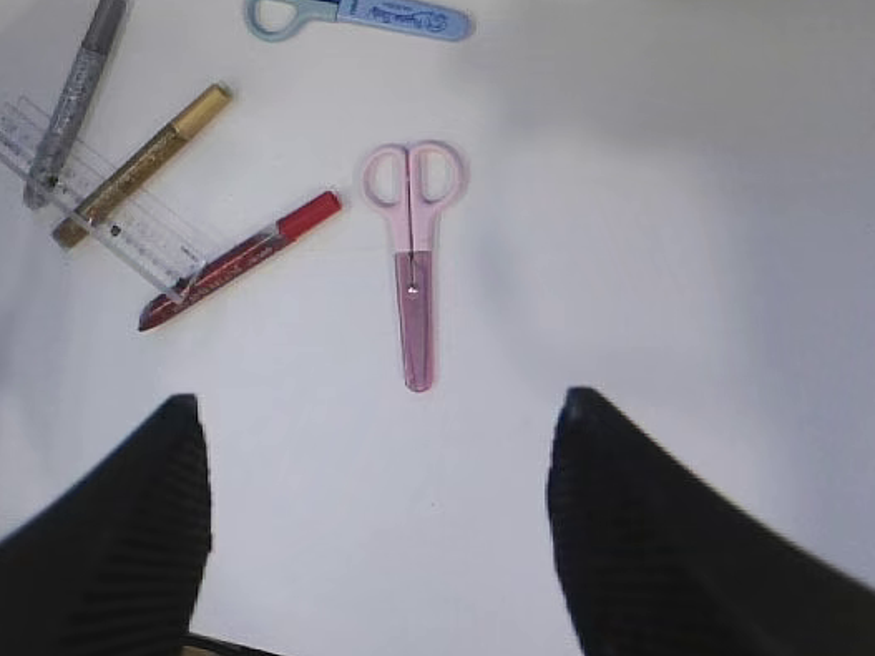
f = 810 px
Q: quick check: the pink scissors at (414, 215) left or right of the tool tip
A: Right
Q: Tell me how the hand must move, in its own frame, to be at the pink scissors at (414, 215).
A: 2.5 cm right, 8.2 cm down and 27.5 cm forward
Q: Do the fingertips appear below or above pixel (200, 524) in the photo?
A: Above
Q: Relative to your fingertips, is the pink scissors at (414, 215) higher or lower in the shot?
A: Higher
